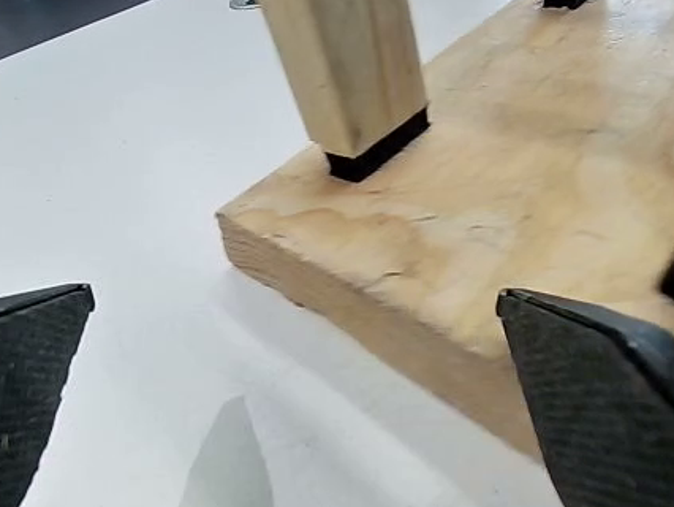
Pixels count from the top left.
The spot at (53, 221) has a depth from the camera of 21 cm.
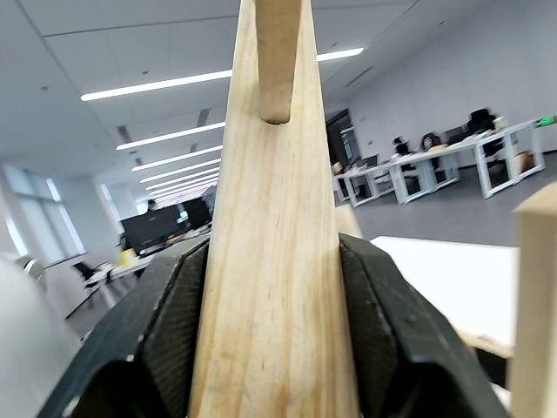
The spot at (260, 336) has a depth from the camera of 7 cm.
